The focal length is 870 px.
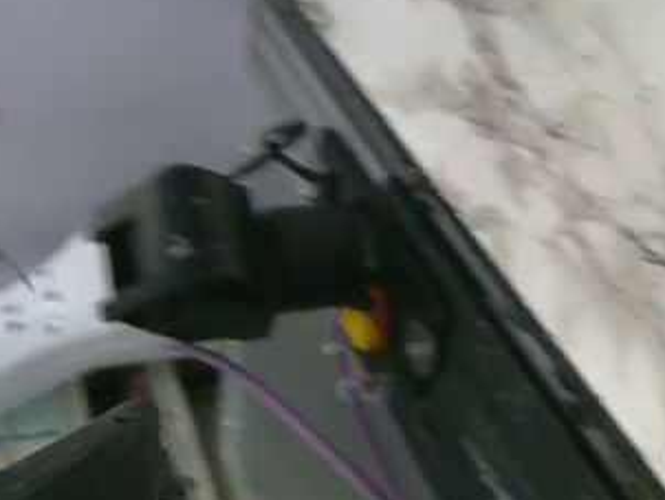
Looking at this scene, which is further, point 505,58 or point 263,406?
point 263,406

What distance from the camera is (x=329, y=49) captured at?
22.65 inches

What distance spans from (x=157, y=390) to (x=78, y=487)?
9.527 feet

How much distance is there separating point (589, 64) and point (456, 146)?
0.113m

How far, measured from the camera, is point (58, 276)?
0.475 meters

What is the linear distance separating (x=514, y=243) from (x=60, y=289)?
242 mm

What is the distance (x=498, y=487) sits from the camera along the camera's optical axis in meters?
0.406

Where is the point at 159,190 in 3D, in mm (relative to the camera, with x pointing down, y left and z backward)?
(-30, 87, -461)

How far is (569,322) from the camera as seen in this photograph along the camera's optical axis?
341mm

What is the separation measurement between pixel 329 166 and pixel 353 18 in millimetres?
99

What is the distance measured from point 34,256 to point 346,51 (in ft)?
1.309

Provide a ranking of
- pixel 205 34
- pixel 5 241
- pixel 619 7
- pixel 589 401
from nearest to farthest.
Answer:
1. pixel 619 7
2. pixel 589 401
3. pixel 205 34
4. pixel 5 241

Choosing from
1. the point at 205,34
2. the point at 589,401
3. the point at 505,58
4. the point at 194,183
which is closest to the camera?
the point at 589,401

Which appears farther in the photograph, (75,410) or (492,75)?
(75,410)

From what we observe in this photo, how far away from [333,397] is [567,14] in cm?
37.3

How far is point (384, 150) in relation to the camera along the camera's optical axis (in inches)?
20.04

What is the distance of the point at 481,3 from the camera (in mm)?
385

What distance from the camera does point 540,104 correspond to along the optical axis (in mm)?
347

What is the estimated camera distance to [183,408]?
9.445 ft

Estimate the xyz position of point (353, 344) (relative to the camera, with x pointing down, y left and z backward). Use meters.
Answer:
(0.062, -0.015, -0.564)

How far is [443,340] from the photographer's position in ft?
1.476

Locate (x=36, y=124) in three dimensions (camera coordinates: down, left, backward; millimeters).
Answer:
(-100, 235, -737)

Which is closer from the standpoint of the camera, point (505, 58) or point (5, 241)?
point (505, 58)
